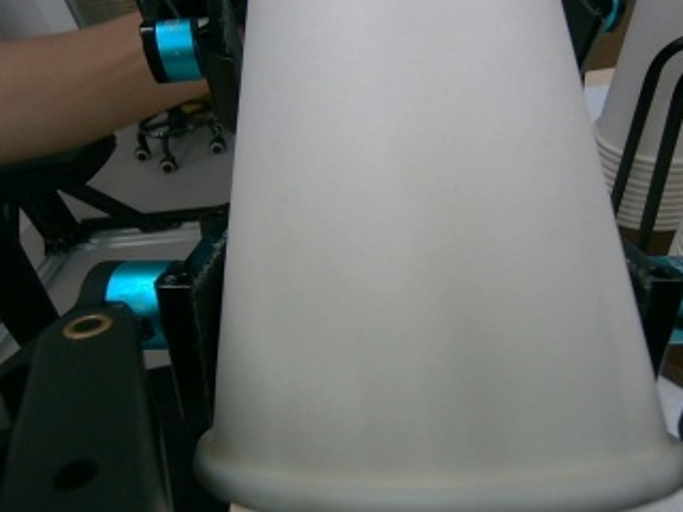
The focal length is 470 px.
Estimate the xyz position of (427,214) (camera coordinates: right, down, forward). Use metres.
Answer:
(0.012, -0.006, 0.066)

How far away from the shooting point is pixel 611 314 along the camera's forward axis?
6.5cm

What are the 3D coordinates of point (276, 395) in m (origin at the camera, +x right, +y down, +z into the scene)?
(-0.009, 0.019, 0.064)

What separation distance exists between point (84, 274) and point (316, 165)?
1549 millimetres

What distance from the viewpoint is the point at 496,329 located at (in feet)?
0.202

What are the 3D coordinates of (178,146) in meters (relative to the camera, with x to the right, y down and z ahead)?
(-0.735, -0.497, 2.126)

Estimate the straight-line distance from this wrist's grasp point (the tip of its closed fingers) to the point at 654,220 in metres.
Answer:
0.187

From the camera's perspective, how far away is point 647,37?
22.8 centimetres

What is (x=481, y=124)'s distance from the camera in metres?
0.070

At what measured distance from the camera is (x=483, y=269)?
6.4 cm

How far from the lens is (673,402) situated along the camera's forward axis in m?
0.204

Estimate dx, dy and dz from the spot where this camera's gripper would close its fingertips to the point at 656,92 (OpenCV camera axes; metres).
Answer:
(0.147, -0.090, 0.116)

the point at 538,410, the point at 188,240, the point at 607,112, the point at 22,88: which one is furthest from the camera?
the point at 188,240

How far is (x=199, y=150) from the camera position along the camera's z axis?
2054 millimetres

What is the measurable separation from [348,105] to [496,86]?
24mm

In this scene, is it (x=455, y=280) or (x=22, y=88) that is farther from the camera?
(x=22, y=88)

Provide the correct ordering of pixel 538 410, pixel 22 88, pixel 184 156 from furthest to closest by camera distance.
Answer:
pixel 184 156
pixel 22 88
pixel 538 410

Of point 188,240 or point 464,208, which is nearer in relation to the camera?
point 464,208

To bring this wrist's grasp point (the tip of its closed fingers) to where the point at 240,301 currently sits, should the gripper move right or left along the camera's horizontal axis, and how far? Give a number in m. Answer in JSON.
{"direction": "left", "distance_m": 0.029}

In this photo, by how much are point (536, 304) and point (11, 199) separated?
0.442 metres

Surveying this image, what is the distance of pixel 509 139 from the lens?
0.070 meters

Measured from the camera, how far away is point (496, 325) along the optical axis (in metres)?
0.062

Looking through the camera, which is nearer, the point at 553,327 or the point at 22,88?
the point at 553,327

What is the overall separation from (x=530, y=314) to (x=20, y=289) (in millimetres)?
539

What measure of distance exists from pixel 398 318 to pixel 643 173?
261 millimetres

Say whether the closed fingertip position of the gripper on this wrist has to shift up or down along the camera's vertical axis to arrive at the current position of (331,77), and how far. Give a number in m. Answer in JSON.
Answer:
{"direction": "up", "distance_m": 0.035}
